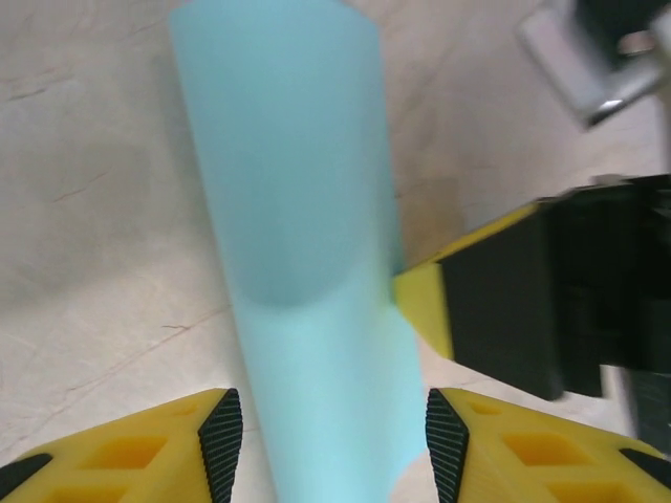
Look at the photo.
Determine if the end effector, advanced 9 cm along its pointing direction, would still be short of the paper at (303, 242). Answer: No
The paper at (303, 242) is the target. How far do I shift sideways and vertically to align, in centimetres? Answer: Left 0.9 cm, up 1.7 cm
